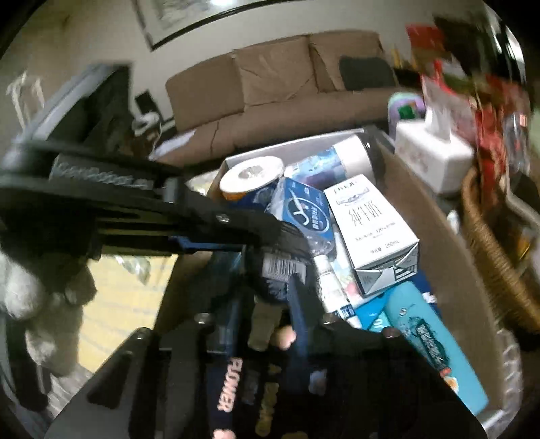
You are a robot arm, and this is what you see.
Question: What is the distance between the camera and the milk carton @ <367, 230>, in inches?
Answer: 5.9 in

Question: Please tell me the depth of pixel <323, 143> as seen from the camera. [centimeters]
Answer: 31.0 cm

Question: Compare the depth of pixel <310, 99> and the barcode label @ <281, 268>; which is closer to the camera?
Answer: The barcode label @ <281, 268>

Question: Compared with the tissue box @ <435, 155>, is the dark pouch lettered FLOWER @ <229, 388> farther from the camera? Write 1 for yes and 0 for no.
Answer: 0

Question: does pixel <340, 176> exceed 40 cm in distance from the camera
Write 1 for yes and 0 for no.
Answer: 0

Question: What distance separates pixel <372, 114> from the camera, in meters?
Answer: 0.834 m

